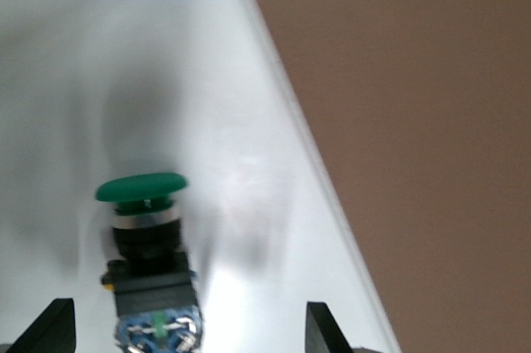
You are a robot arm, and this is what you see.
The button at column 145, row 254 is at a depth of eighteen centimetres.
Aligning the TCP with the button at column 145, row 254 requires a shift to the left.
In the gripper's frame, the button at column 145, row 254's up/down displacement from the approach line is two centimetres up.
